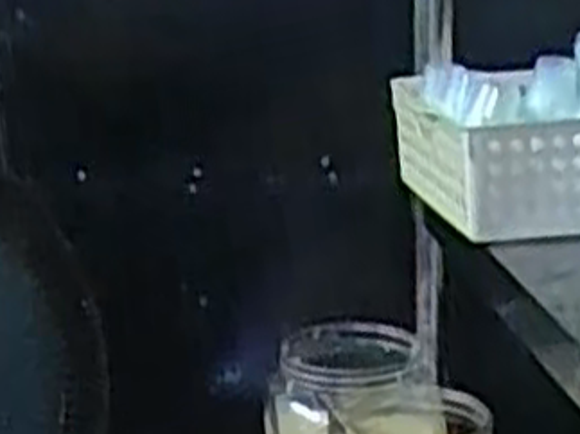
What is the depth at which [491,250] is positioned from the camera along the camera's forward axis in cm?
88.3

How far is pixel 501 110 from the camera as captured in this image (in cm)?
97.5

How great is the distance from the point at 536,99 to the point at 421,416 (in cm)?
25.5

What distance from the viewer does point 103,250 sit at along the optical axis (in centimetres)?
116.6

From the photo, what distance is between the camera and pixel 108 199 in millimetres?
1135

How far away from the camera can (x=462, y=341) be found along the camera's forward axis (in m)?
1.069

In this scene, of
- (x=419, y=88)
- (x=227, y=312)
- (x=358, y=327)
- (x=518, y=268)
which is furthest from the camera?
(x=227, y=312)

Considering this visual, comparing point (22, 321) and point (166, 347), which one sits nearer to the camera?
point (22, 321)

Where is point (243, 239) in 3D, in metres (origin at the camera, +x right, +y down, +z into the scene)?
(-0.042, 0.021, 1.196)

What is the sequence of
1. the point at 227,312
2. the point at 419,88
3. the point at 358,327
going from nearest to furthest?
the point at 419,88 → the point at 358,327 → the point at 227,312

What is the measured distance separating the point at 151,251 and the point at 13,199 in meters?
0.134

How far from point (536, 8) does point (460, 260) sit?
0.244m

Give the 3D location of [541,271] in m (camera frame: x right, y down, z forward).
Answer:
(0.169, 0.037, 0.880)

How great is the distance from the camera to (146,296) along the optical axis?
121.0 cm

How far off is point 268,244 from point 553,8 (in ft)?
1.072

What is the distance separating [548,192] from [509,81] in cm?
12.6

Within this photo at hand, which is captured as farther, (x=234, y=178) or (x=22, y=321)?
(x=234, y=178)

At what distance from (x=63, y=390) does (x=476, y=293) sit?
1.029 feet

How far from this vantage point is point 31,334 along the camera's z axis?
975 mm

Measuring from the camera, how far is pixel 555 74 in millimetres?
976

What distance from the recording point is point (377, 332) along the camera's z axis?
42.14 inches

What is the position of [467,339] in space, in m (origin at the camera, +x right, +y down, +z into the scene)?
(0.144, 0.099, 1.059)
